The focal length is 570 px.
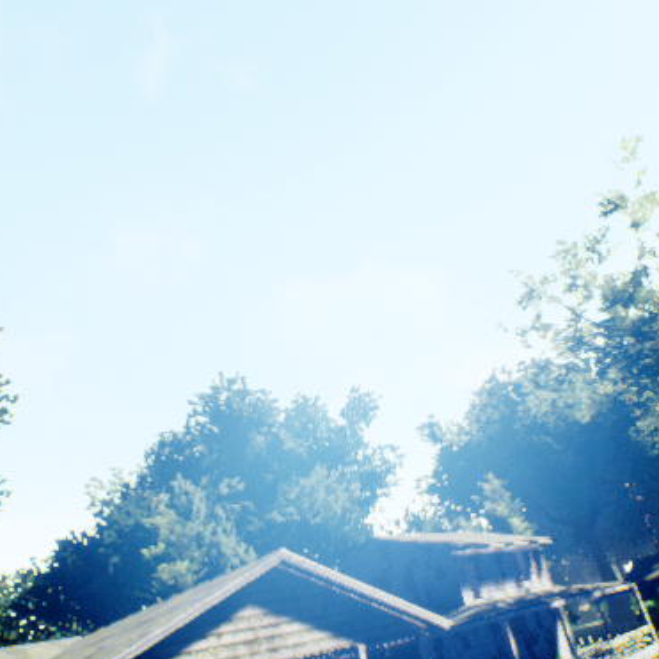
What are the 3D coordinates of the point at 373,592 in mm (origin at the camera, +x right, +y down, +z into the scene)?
(1162, 6808, 14156)

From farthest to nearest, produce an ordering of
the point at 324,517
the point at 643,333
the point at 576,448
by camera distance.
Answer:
the point at 576,448 → the point at 324,517 → the point at 643,333

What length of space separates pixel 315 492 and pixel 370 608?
2822 centimetres

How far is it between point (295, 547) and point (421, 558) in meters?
17.6

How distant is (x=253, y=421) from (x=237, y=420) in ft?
6.30

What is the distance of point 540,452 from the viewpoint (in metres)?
73.1

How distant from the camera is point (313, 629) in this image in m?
13.0

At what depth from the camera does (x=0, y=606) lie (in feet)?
215

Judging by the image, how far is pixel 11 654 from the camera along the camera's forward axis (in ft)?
54.7

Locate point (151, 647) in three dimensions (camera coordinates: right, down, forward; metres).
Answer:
(-3.30, 6.02, 10.52)

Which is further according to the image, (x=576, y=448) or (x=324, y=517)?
(x=576, y=448)

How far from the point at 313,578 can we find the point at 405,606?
2849 millimetres

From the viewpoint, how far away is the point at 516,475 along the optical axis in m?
76.9

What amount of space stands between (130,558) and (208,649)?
111 ft

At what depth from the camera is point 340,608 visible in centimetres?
1385

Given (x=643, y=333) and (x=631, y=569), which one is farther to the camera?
(x=631, y=569)

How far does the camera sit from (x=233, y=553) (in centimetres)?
4039

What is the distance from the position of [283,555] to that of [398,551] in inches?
858

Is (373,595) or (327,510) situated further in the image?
(327,510)

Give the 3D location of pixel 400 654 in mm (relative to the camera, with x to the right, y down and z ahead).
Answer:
(3162, 14424, 24123)

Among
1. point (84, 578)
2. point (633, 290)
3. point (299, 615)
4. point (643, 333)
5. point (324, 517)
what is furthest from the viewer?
point (84, 578)

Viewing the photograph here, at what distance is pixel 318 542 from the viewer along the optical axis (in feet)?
162

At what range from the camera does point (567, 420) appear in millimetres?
77078
